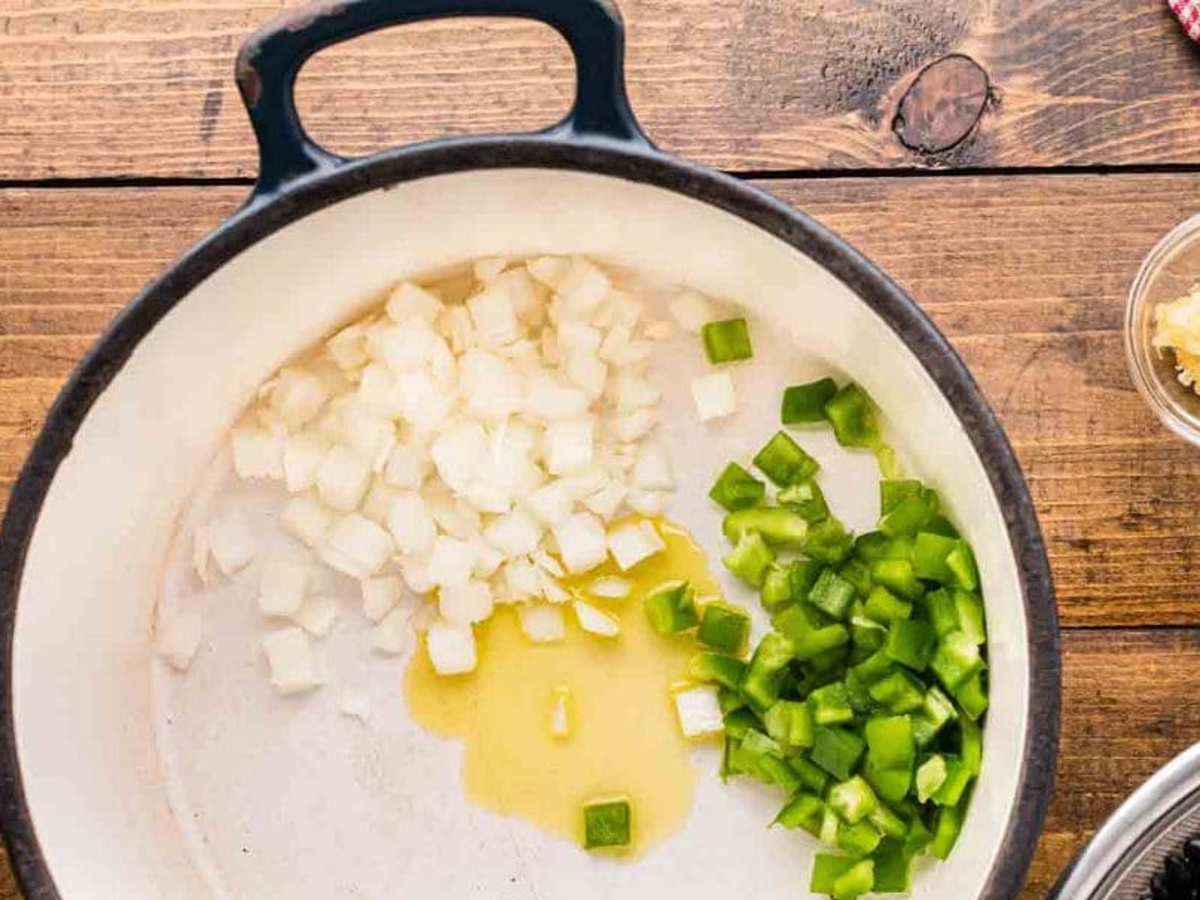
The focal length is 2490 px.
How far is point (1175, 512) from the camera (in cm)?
65.7
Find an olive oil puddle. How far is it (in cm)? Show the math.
Pixel: (597, 711)
Edges: (464, 765), (714, 597)
Size in the image = sqrt((714 - 464)**2 + (765 - 597)**2) = 301 px
Actual size ~ 7.9 cm
Depth = focal length * actual size / size in the image = 2490 * 7.9 / 301 = 65.4 cm
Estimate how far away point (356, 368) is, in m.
0.65
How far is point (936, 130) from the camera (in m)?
0.66
